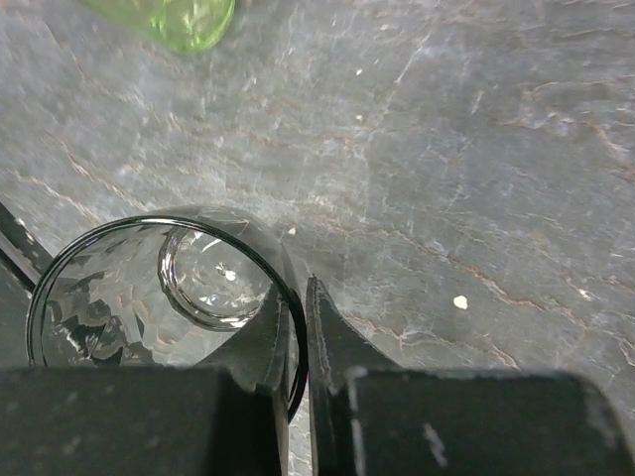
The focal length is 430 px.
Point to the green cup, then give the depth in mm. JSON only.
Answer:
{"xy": [173, 20], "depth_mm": 278}

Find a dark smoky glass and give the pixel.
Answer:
(133, 297)

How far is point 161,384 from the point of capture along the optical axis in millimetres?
33

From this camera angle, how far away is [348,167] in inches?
9.41

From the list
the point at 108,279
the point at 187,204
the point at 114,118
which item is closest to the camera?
the point at 108,279

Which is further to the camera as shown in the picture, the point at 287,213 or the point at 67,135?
the point at 67,135

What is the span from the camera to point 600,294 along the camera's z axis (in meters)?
0.20

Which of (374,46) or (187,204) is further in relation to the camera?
(187,204)

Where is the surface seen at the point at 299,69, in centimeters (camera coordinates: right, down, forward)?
(-1.1, -9.9, 25.1)

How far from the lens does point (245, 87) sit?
10.25 inches

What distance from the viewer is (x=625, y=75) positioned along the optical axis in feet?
0.67

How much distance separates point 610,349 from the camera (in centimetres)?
19.9

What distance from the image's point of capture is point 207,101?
10.54 inches

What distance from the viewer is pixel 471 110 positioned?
0.728ft

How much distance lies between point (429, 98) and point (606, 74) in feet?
0.27

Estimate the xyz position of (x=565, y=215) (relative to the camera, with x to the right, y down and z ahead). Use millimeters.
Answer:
(118, -11, 207)

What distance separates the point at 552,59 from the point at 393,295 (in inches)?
5.54

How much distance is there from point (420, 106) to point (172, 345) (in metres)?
0.17

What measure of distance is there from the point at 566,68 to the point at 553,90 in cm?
1.2
